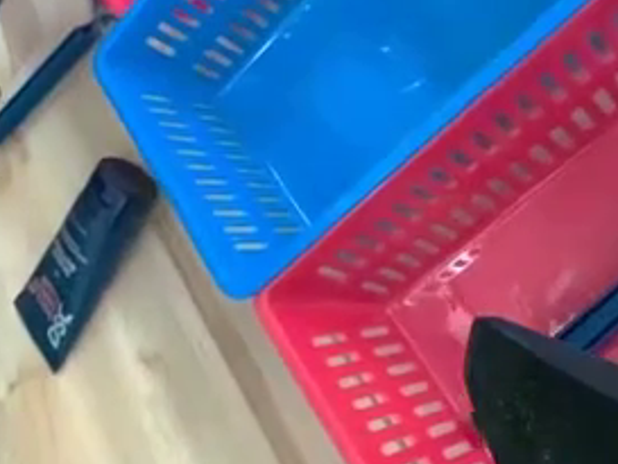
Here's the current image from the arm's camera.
Input: Camera-wise, the blue basket seen at (x=356, y=37) or pixel (x=471, y=379), which is closer?
Output: Pretty sure it's pixel (x=471, y=379).
Input: Check whether the distance from the camera to pixel (x=155, y=44) is below 10 centimetres. True or false?
Output: false
Input: I'm wondering how far the blue basket seen at (x=356, y=37) is from pixel (x=471, y=379).
Output: About 18.4 centimetres.
Input: What depth would a depth sensor at the camera report for pixel (x=614, y=23)?
Output: 19.2 centimetres from the camera.
